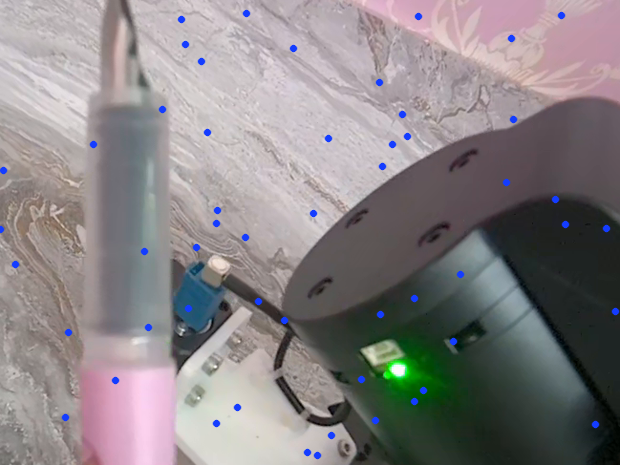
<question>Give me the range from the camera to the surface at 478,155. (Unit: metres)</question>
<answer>0.156</answer>
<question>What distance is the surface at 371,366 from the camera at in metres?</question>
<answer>0.137</answer>
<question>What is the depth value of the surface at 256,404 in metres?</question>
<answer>0.219</answer>
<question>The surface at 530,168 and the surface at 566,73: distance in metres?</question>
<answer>0.734</answer>
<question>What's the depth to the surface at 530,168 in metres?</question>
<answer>0.135</answer>
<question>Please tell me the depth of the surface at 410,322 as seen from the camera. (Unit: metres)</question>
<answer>0.130</answer>
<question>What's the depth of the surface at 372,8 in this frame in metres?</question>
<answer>0.706</answer>
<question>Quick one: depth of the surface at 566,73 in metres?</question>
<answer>0.821</answer>
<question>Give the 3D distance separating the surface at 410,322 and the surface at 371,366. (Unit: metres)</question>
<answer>0.014</answer>
